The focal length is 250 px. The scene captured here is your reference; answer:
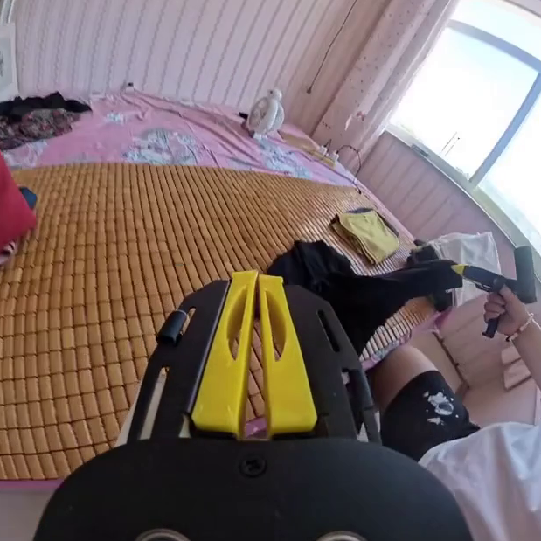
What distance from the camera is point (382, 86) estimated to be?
68.38 inches

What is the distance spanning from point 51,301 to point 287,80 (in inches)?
93.45

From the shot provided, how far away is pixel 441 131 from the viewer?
1.66m

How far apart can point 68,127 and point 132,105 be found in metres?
0.56

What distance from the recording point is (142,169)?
2.478 ft

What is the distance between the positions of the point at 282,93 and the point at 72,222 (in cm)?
216.0

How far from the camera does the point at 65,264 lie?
0.42m

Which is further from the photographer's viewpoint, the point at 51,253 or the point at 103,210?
the point at 103,210

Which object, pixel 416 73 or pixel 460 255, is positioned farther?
pixel 416 73

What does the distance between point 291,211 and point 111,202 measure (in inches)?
25.17

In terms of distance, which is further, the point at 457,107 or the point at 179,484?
the point at 457,107

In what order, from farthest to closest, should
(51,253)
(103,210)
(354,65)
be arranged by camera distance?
(354,65)
(103,210)
(51,253)

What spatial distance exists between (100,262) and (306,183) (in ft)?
3.36

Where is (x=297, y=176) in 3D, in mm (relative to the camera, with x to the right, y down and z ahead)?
(142, -483, 1219)

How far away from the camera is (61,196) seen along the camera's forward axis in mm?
530

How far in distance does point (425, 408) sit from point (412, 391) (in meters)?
0.07

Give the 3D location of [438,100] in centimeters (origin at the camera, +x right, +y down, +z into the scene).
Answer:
(155.1, -155.5, 162.2)

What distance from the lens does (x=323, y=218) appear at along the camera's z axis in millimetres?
1024

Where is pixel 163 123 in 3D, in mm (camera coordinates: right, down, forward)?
(-568, -791, 1112)

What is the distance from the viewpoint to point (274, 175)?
1129mm

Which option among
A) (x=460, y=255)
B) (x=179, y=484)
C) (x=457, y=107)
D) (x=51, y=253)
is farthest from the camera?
(x=457, y=107)

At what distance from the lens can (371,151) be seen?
204.1 cm

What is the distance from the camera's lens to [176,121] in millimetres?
1179
